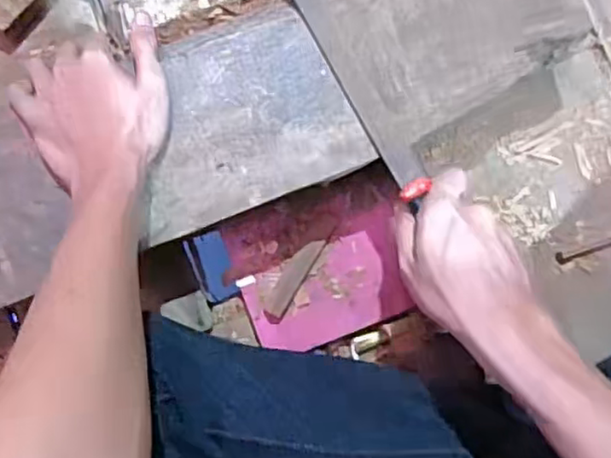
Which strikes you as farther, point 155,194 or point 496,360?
point 155,194

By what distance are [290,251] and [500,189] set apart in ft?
0.62

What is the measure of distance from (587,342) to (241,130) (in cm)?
34.7

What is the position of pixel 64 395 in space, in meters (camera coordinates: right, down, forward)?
(-0.100, 0.069, 0.261)

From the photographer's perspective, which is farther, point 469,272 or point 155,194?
point 155,194

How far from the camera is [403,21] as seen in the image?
497 mm

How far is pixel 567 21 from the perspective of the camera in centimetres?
50.6

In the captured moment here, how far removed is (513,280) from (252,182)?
185 mm

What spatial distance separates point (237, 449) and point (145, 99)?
236 mm

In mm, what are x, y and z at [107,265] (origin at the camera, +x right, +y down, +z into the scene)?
(-106, 20, 337)

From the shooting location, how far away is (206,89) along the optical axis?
1.552 feet

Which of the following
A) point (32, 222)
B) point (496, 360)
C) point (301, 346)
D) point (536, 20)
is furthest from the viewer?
point (301, 346)

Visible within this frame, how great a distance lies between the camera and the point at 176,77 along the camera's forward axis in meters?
0.47

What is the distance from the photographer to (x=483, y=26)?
0.50 m

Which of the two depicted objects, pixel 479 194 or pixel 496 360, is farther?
pixel 479 194

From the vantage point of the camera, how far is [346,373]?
478 mm

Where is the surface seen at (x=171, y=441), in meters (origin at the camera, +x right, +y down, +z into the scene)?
(-0.077, 0.121, 0.372)

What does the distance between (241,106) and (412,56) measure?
0.14 metres

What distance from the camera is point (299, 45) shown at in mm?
483

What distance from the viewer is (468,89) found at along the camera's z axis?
1.628 feet

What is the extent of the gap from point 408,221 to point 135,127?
0.667ft

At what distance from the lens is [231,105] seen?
0.47 m

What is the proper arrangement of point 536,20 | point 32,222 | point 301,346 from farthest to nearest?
point 301,346 > point 536,20 > point 32,222
